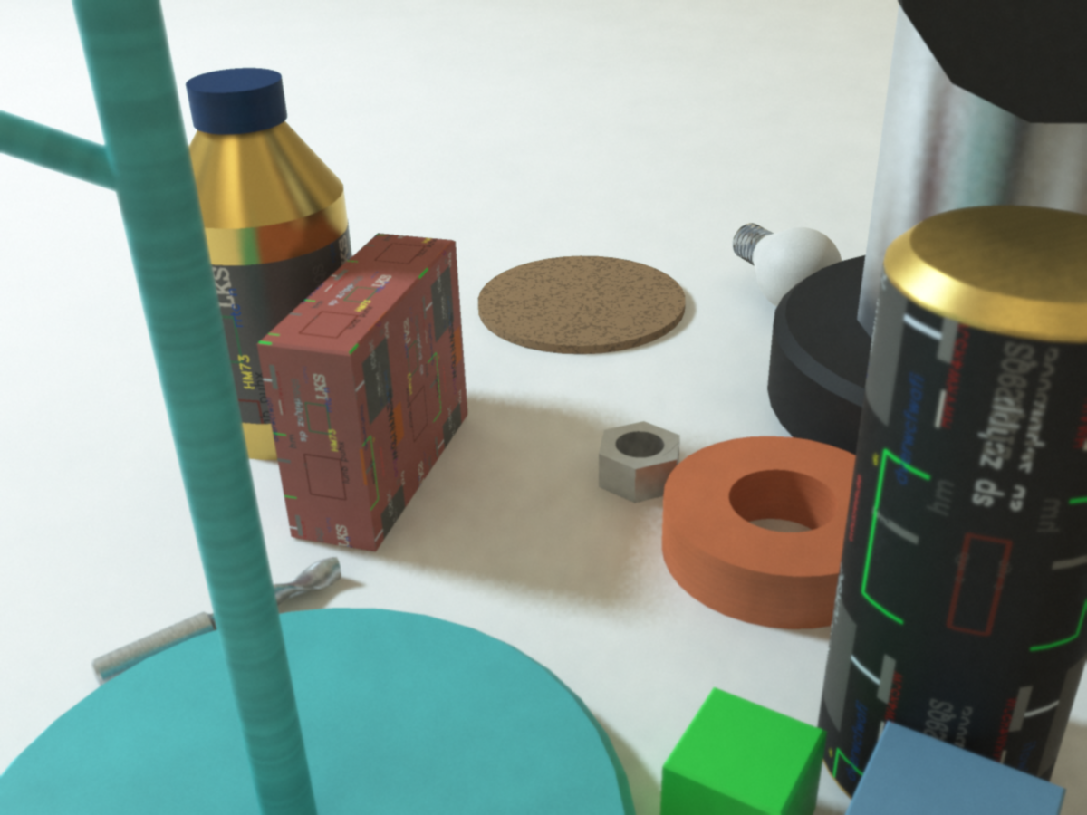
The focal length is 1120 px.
far object the spot at (416, 6) vs the bulb @ (783, 256): the spot at (416, 6)
the box @ (366, 388) depth: 32.5 centimetres
depth at the spot at (82, 707): 27.6 centimetres
the coaster @ (581, 304) distance from viewpoint: 48.6 centimetres
